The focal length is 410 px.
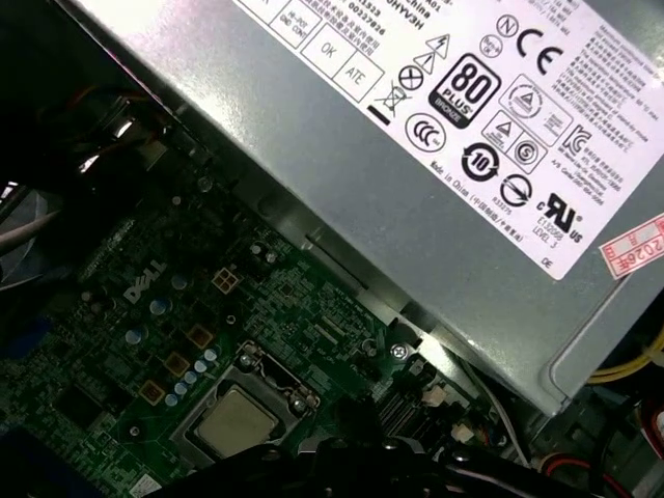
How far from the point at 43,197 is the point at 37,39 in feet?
0.173

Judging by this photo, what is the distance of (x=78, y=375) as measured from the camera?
21.1 cm

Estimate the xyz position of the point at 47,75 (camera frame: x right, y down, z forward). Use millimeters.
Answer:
(-91, -57, 130)

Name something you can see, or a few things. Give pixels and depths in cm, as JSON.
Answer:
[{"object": "small flat silver-topped cpu", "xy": [236, 424], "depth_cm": 20.9}]

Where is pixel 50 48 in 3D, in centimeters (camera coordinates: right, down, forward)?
(-8.6, -6.3, 12.3)

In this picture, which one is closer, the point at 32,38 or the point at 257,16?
the point at 257,16

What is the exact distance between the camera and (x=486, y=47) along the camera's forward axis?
0.244ft

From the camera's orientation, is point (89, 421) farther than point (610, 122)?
Yes

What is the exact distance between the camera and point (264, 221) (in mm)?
217

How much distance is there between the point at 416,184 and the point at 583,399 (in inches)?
8.69

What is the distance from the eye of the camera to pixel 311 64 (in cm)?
7.3

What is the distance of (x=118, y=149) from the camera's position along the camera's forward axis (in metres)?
0.181

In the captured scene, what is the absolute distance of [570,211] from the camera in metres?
0.075

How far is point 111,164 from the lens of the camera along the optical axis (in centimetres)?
18.1

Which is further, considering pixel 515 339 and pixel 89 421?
pixel 89 421

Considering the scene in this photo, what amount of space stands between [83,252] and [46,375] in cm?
9.6

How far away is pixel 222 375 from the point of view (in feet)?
0.687

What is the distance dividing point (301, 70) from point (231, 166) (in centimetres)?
16.1
